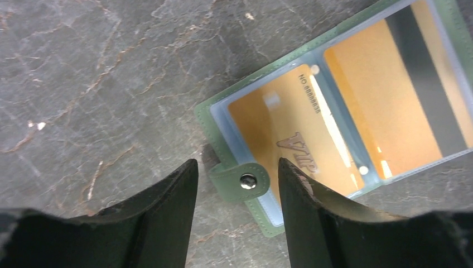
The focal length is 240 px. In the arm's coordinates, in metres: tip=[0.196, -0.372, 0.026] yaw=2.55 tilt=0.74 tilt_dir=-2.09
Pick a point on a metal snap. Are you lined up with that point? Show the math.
Metal snap: pixel (249, 182)
Spot straight below the gripper: (237, 164)
Gap right in the picture ≈ 0.008 m
Gap up in the picture ≈ -0.006 m
Picture right, in the arm's axes = (cos(yaw), sin(yaw)) = (cos(2.55), sin(2.55)) = (-0.830, 0.558)
Picture up, in the arm's axes = (-sin(yaw), cos(yaw)) = (-0.558, -0.830)
Move = gap right · picture right + gap up · picture up = 0.008 · (-0.830, 0.558) + (-0.006) · (-0.558, -0.830) = (-0.003, 0.009) m
Target = tip + move = (0.196, -0.372) + (-0.003, 0.009) = (0.193, -0.363) m
Distance to move = √((-0.003)² + 0.009²) = 0.009 m
Lined up (within 0.02 m)? 0.009 < 0.02, so yes
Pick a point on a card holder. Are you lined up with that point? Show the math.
Card holder: pixel (355, 108)
Spot straight below the gripper: (237, 164)
Gap right in the picture ≈ 0.069 m
Gap up in the picture ≈ 0.034 m
Picture right, in the arm's axes = (cos(yaw), sin(yaw)) = (cos(2.55), sin(2.55)) = (-0.830, 0.558)
Picture up, in the arm's axes = (-sin(yaw), cos(yaw)) = (-0.558, -0.830)
Move = gap right · picture right + gap up · picture up = 0.069 · (-0.830, 0.558) + 0.034 · (-0.558, -0.830) = (-0.076, 0.010) m
Target = tip + move = (0.196, -0.372) + (-0.076, 0.010) = (0.120, -0.362) m
Distance to move = √((-0.076)² + 0.010²) = 0.077 m
Lined up (within 0.02 m)? 0.077 ≥ 0.02, so no
